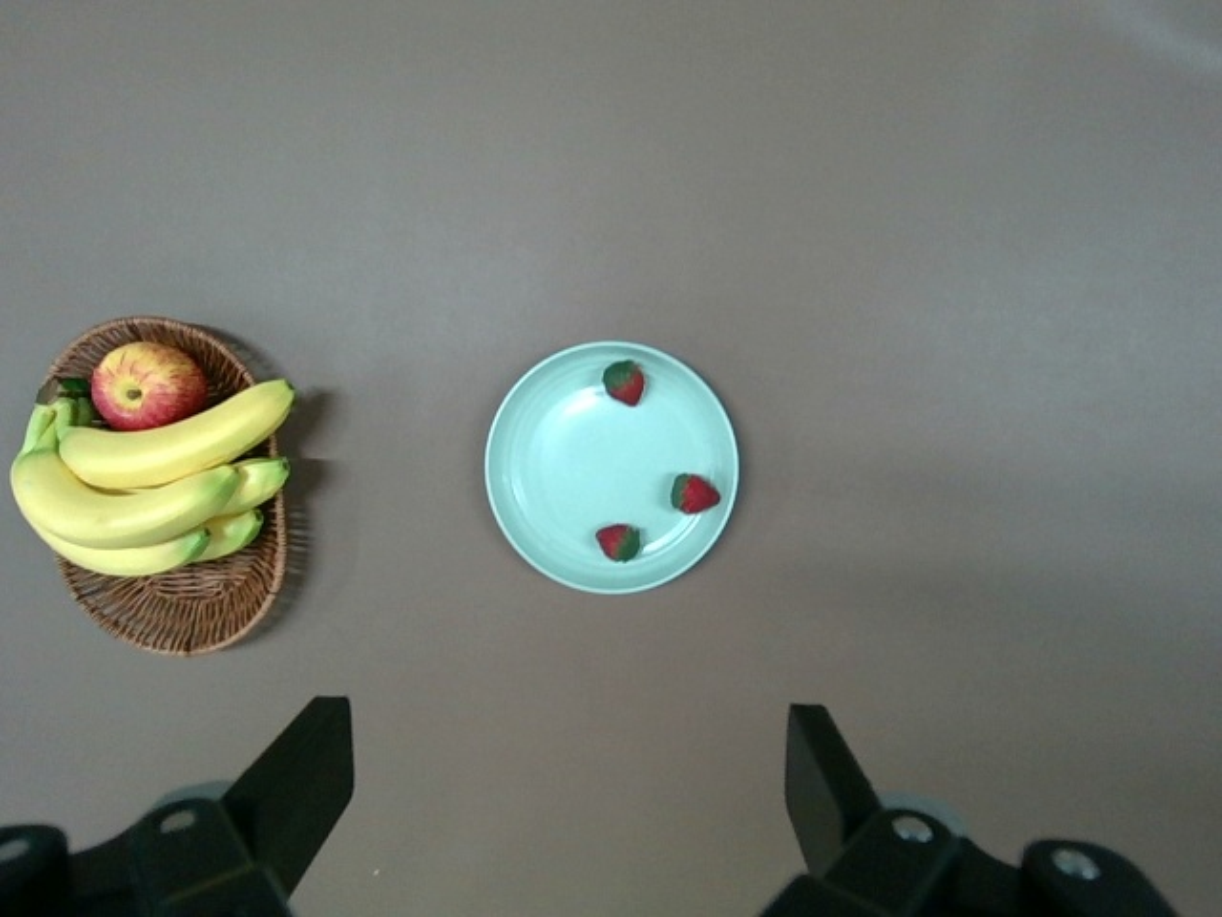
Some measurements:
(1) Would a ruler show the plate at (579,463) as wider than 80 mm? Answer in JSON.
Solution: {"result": true}
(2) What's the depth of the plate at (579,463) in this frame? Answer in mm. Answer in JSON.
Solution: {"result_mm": 598}
